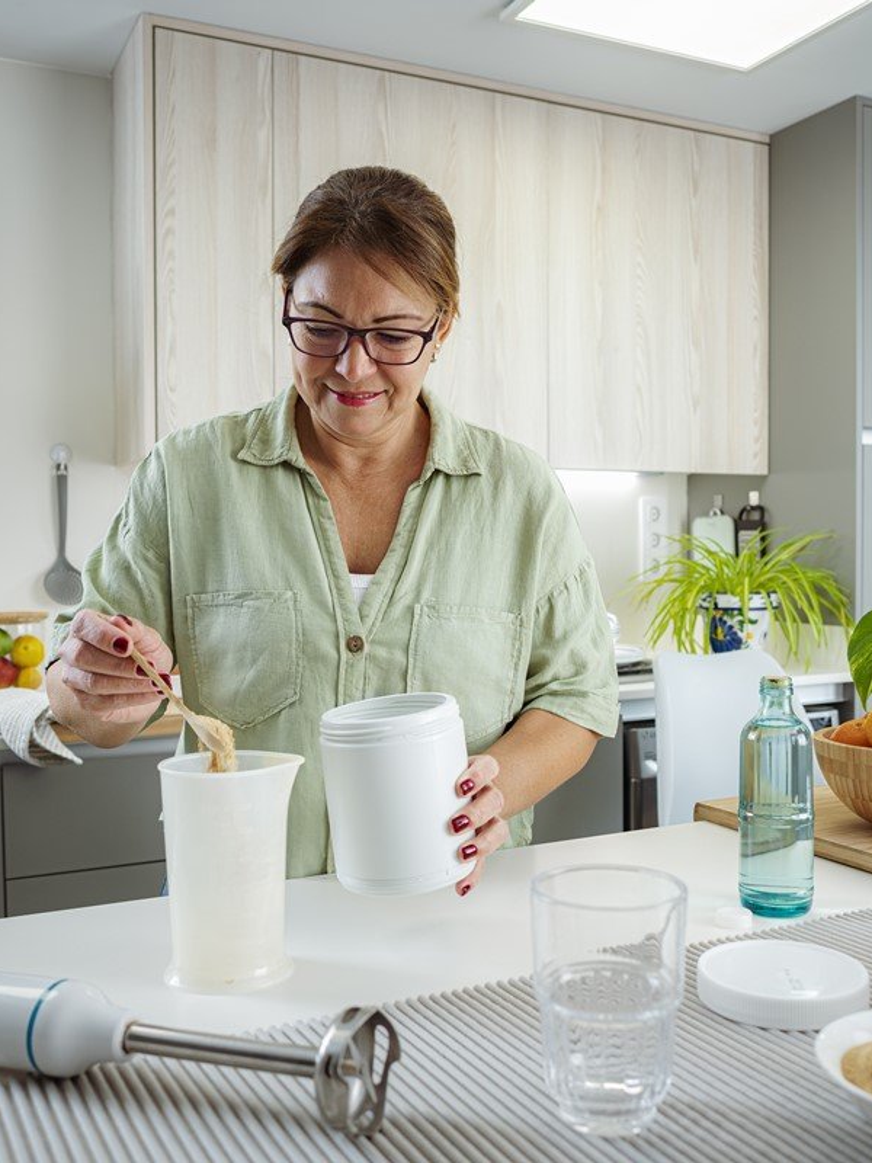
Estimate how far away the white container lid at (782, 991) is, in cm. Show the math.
Edge pixels: (696, 978), (870, 992)
Physical size ≈ 13.7 cm
Size in the image = sqrt((870 - 696)^2 + (992 - 978)^2) = 175 px
Focal length ≈ 1150 px
Depth = focal length * physical size / size in the image = 1150 * 13.7 / 175 = 90.0 cm
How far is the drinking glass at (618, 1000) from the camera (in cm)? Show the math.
Edge pixels: (608, 864), (608, 1136)
Physical size ≈ 17.1 cm
Size in the image = 1136 - 864 = 272 px
Depth = focal length * physical size / size in the image = 1150 * 17.1 / 272 = 72.3 cm
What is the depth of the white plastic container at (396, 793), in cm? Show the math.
Edge pixels: (396, 694), (396, 895)
Physical size ≈ 16.6 cm
Size in the image = 895 - 694 = 201 px
Depth = focal length * physical size / size in the image = 1150 * 16.6 / 201 = 95.0 cm
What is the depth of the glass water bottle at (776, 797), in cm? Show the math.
Edge pixels: (776, 675), (776, 918)
Physical size ≈ 24.4 cm
Size in the image = 918 - 675 = 243 px
Depth = focal length * physical size / size in the image = 1150 * 24.4 / 243 = 115.5 cm
